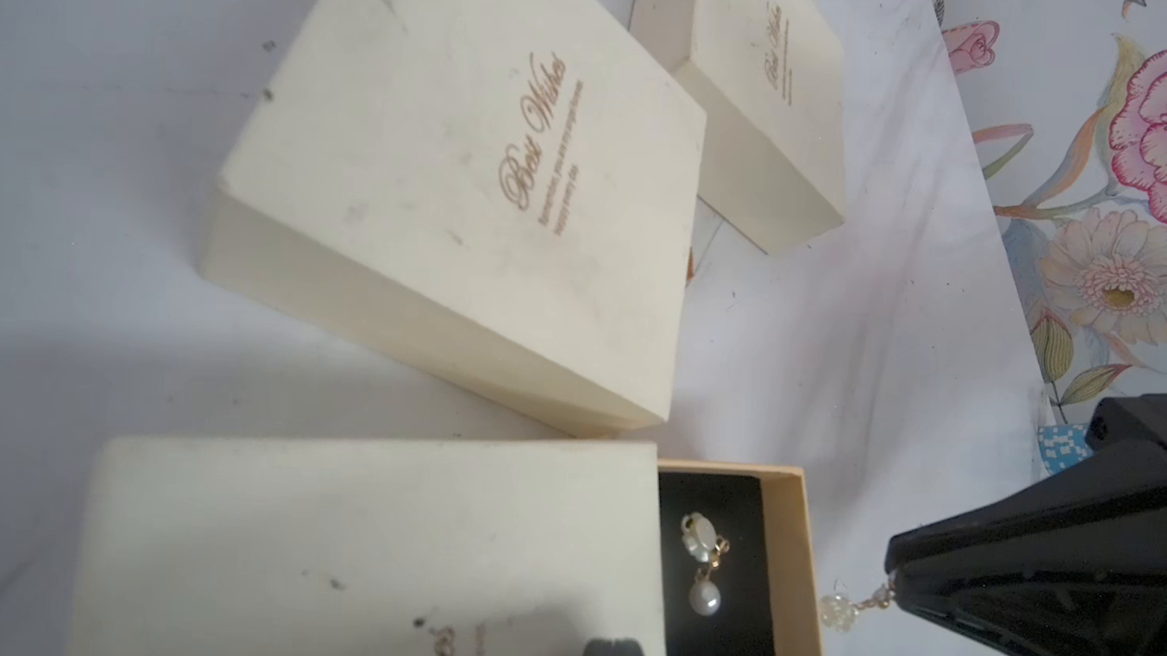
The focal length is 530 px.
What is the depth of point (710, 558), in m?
0.136
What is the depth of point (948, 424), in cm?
33.4
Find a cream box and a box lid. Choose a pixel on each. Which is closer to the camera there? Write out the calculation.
Cream box: at (459, 181), depth ~ 9.7 cm
Box lid: at (344, 607), depth ~ 7.0 cm
Compare the depths: 7.0 < 9.7
Closer to the camera: box lid
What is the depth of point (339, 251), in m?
0.081
